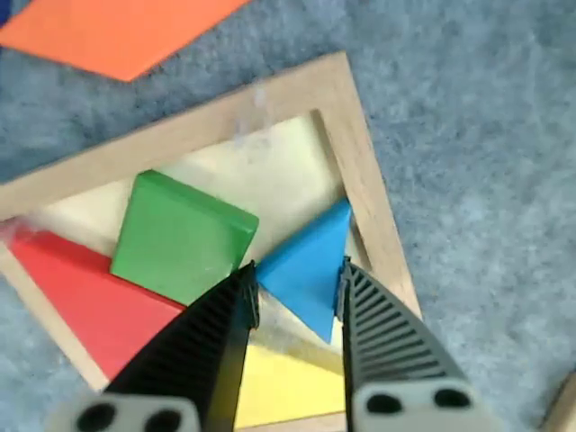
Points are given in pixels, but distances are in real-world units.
The distance separating the spot at pixel 77,121 and the spot at pixel 414,29 is roughly 9.3 cm.
The distance between the camera and the spot at pixel 279,76 comes out to 10.0 cm.
The nearer to the camera, of the spot at pixel 370,408 and the spot at pixel 414,29, is the spot at pixel 370,408.
The spot at pixel 127,216 appears at a camera distance of 11.7 cm.
The picture puts the spot at pixel 491,220 at a depth of 11.4 cm.
Measured point to point, the spot at pixel 127,216 and the spot at pixel 370,408 are 8.3 cm apart.
The spot at pixel 77,121 lies at roughly 11.6 cm from the camera.
The camera is separated from the spot at pixel 302,156 by 11.0 cm.
